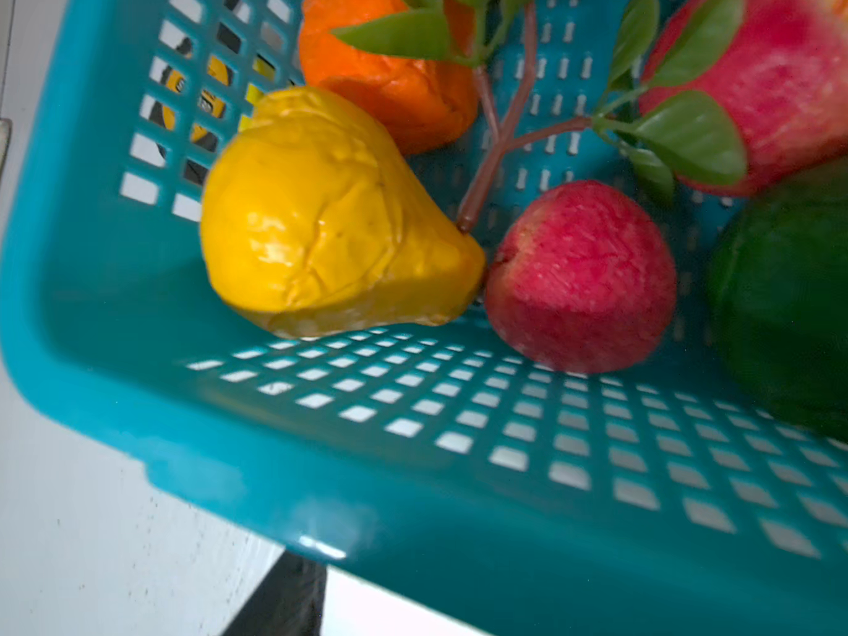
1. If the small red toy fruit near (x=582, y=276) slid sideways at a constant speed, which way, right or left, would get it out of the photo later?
Left
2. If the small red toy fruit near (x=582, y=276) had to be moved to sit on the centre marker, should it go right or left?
Left
